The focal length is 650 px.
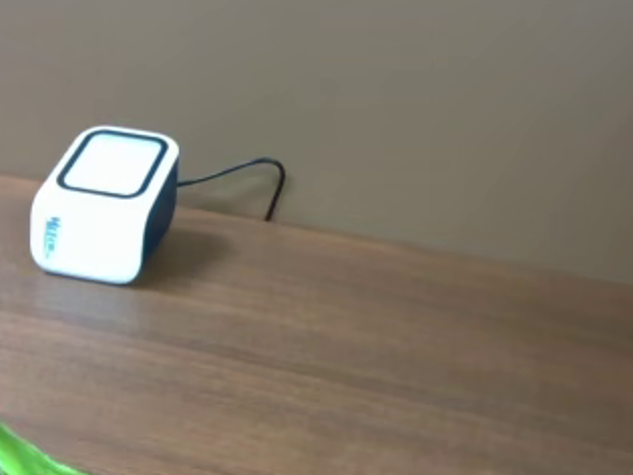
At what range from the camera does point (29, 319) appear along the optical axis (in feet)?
1.460

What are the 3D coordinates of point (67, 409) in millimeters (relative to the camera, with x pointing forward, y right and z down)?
(368, -142, 98)

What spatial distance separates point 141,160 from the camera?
1.734ft

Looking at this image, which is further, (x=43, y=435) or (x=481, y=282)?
(x=481, y=282)

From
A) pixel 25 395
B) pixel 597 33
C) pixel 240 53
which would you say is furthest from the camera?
pixel 240 53

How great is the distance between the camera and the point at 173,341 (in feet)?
1.448

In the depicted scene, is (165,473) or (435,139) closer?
(165,473)

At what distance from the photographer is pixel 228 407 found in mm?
387

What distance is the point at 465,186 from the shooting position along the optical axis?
602mm

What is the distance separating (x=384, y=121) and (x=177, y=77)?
0.196m

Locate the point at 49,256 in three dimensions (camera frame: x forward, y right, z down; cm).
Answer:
(49.5, -20.4, 1.5)

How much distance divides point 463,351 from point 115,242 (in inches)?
10.59

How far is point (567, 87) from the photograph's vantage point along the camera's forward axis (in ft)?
1.813

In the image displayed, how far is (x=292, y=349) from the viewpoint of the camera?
0.451 m

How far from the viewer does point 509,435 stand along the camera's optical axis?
1.300 feet

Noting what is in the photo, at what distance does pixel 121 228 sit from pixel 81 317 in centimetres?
7.1

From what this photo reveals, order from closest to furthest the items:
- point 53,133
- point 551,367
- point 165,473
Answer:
point 165,473
point 551,367
point 53,133

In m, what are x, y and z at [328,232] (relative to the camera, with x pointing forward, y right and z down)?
(0.638, 0.012, -0.005)

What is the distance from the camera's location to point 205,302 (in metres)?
0.493

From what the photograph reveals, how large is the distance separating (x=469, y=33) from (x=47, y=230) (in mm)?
374

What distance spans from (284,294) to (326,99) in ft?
0.617

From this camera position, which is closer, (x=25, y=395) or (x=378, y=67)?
(x=25, y=395)

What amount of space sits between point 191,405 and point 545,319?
304 millimetres
